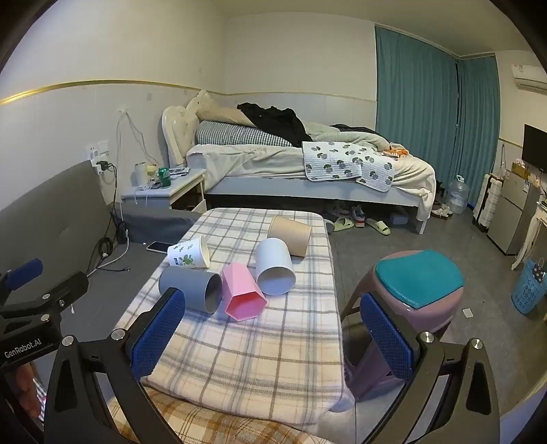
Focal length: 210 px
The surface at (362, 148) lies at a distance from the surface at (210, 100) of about 1.602 m.
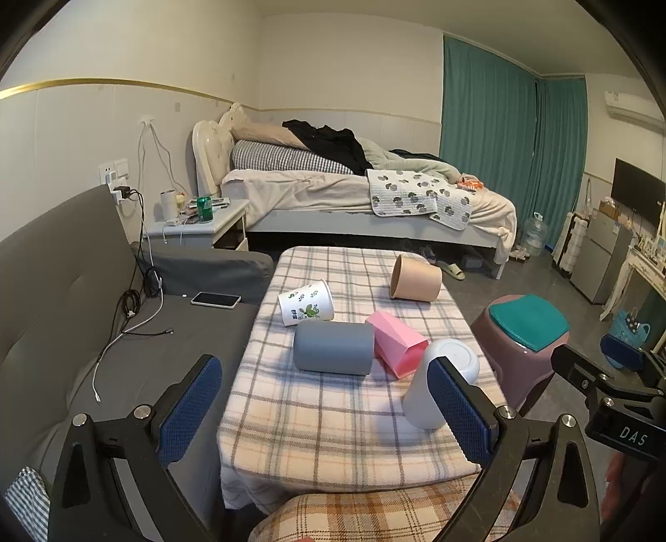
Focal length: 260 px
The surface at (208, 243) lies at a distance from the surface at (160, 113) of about 0.752 m.
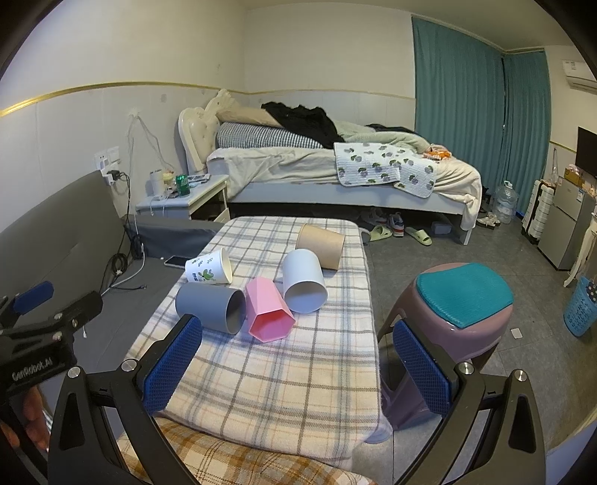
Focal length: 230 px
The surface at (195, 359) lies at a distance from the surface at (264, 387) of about 0.112 m.
